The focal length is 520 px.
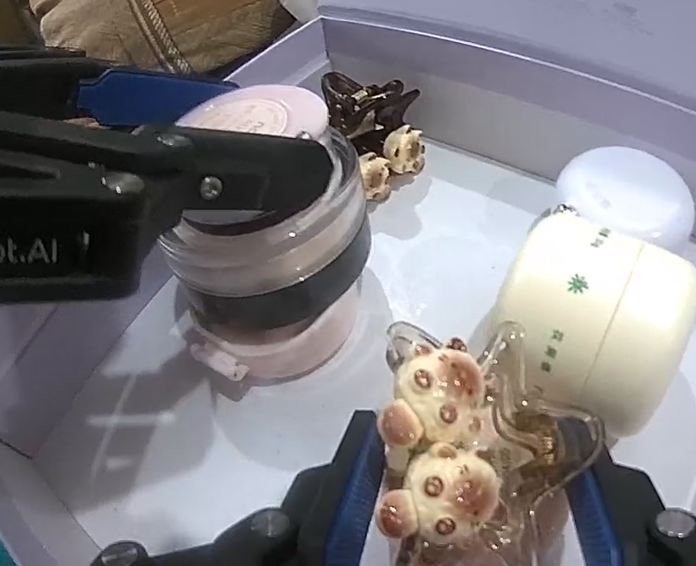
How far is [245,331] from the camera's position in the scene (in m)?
0.150

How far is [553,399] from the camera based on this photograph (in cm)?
11.6

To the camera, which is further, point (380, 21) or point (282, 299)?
point (380, 21)

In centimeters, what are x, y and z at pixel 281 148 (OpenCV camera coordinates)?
(-1.7, -3.2, 12.1)

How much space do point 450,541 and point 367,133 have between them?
0.502ft

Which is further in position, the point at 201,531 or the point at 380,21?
the point at 380,21

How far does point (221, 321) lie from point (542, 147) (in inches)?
5.31

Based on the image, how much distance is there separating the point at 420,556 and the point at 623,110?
153 millimetres

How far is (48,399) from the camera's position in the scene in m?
0.172

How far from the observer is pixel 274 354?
15.4 cm

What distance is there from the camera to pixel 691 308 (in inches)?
3.97

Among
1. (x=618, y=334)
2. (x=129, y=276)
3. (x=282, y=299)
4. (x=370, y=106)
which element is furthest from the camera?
(x=370, y=106)

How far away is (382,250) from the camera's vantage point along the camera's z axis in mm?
194

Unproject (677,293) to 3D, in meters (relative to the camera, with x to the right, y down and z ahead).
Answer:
(0.075, 0.002, 0.102)

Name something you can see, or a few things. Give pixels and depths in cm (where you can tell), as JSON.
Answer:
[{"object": "cream jar", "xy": [603, 329], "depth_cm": 10.4}, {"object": "white round case", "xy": [629, 194], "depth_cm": 14.3}, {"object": "pink-lidded glass jar", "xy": [275, 229]}]

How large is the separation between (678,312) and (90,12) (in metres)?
0.357

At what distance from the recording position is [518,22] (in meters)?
0.162

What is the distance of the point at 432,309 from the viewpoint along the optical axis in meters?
0.174
